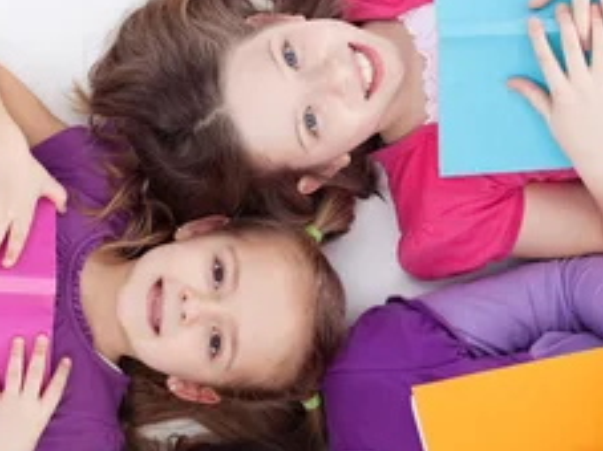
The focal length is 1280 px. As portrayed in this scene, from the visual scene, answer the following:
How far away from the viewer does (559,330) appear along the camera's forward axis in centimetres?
122

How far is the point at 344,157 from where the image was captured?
46.4 inches

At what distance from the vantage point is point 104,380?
1.18m

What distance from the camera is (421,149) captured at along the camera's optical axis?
1221 mm

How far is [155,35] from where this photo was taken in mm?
1179

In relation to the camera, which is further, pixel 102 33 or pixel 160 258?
pixel 102 33

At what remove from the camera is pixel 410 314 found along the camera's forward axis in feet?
4.02

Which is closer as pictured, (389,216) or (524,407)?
(524,407)

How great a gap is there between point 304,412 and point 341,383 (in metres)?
0.08

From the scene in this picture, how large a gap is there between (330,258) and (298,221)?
0.10 m

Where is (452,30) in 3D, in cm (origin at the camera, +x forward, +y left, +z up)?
(113, -13, 17)

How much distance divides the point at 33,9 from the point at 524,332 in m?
0.59

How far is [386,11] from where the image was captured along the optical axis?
1241mm

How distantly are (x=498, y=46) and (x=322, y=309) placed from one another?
0.28 metres

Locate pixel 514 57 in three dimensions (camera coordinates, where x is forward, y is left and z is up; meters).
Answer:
(1.14, -0.19, 0.15)

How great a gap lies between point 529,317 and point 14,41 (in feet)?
1.92

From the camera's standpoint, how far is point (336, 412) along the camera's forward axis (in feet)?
4.02

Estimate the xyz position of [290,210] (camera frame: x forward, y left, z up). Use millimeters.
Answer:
(1218, 10, 13)

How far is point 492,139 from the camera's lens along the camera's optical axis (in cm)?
116

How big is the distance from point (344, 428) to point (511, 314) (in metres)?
0.19
